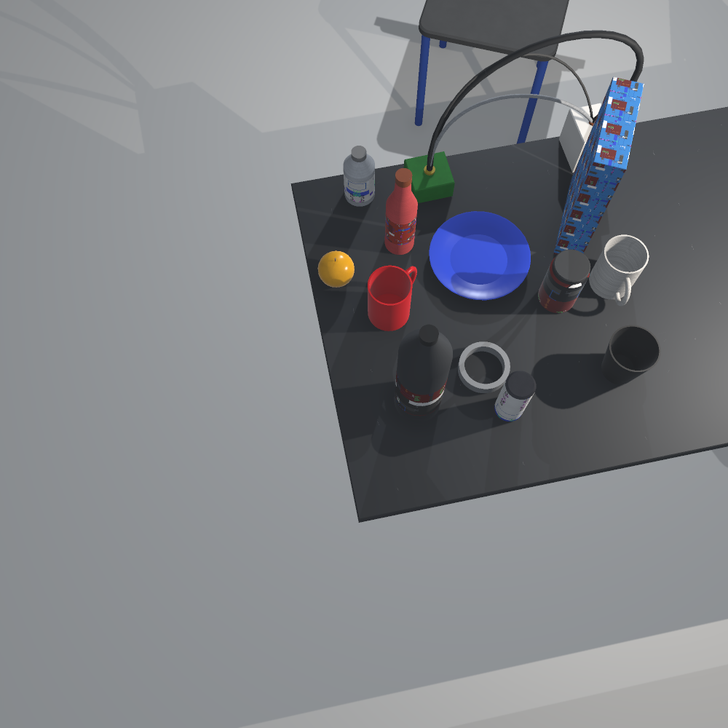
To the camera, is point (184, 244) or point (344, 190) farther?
point (184, 244)

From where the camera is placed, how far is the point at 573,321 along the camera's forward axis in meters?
1.522

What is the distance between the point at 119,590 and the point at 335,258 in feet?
4.341

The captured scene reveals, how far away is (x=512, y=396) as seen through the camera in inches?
52.28

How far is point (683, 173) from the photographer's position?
164.7 centimetres

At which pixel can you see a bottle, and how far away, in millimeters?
(421,373), 1226 millimeters

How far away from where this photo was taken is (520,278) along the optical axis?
1.535m

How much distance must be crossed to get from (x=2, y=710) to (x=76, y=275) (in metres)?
1.349

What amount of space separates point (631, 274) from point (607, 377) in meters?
0.198

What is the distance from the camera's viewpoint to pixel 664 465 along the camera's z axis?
7.794 ft

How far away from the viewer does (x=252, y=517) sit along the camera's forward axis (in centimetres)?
232.7

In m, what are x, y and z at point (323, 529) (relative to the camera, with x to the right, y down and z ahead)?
(-0.120, 0.494, 2.312)

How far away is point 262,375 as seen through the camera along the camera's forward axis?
8.186 ft

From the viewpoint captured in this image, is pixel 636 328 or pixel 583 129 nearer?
pixel 636 328

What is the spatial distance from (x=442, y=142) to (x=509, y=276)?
4.670 feet

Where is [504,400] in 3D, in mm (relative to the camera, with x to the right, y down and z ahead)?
(247, 64, 1369)

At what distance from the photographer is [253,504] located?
7.683ft
